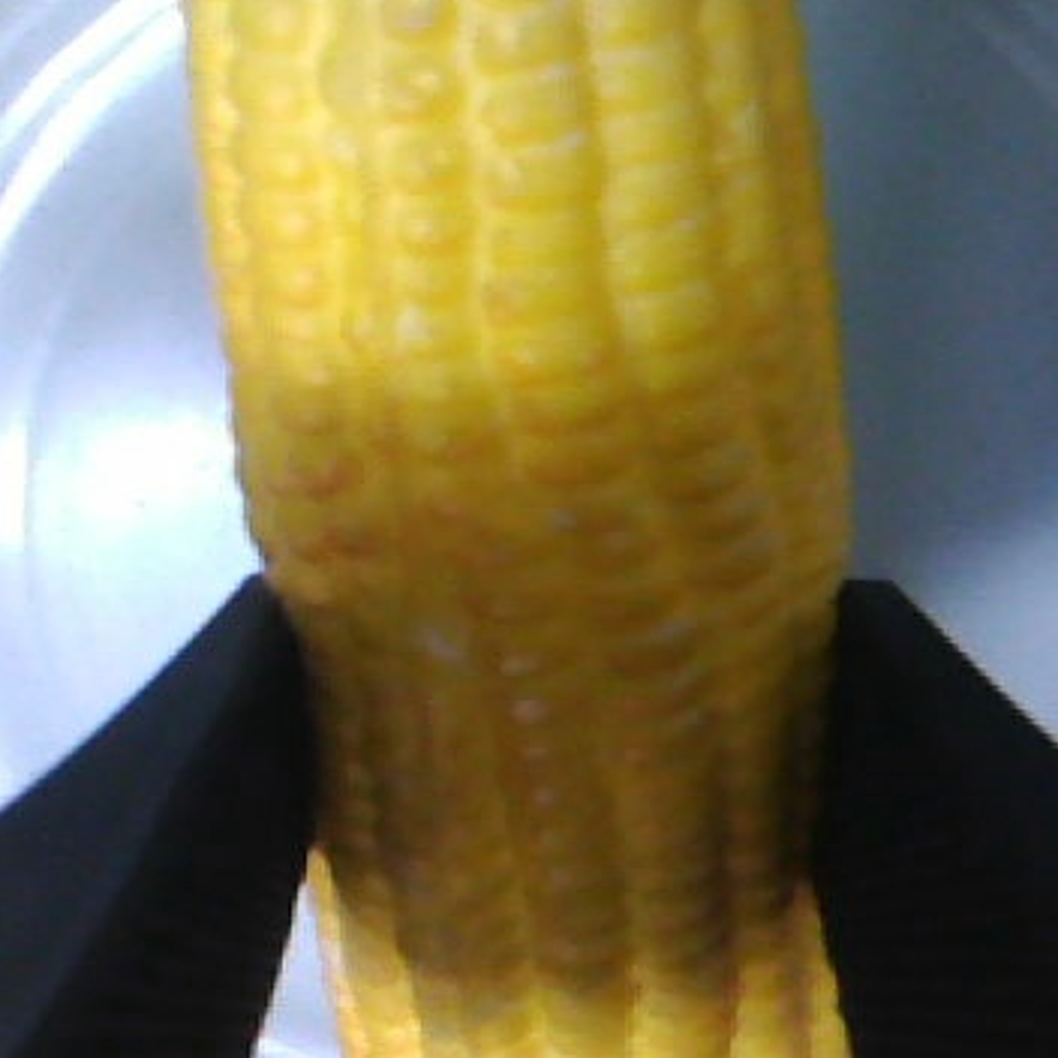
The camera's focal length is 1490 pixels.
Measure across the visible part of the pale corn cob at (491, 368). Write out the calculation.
Physical size ≈ 4.1 cm
Edges: (236, 397), (833, 330)
Apparent size = sqrt((833 - 236)^2 + (397 - 330)^2) = 601 px
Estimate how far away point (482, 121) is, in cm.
8.8
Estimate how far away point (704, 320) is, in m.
0.09
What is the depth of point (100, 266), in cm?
16.3
